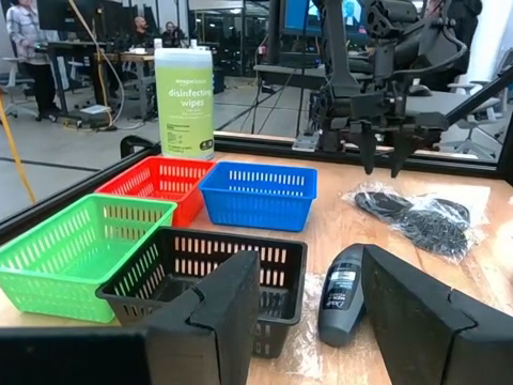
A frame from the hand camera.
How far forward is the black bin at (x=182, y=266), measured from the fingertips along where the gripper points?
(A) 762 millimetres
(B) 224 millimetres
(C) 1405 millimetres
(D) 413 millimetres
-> (B)
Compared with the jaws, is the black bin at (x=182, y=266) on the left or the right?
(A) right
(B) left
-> (B)
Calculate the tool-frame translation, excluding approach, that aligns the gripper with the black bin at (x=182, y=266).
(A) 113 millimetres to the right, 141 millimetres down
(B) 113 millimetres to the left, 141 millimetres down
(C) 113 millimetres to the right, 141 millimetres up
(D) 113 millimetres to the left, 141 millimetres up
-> (B)
